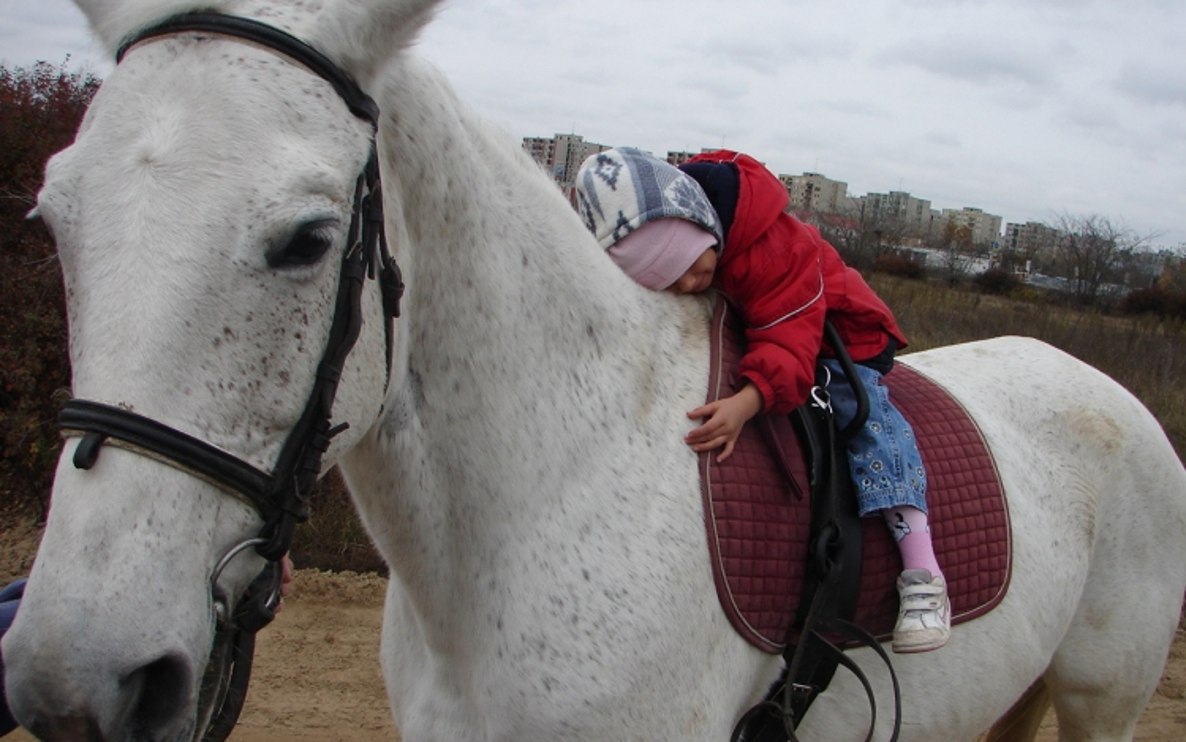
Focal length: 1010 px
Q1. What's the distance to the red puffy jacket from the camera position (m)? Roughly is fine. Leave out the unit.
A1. 1.5

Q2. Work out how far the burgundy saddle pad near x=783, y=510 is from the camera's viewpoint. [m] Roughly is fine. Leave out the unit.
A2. 1.4

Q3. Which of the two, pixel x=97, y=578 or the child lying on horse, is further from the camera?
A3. child lying on horse

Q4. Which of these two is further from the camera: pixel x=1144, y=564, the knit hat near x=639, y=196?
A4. pixel x=1144, y=564

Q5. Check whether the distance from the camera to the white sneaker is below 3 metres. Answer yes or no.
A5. yes

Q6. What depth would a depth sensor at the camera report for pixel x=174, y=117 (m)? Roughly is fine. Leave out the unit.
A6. 1.0

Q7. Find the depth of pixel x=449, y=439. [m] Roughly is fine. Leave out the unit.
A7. 1.3

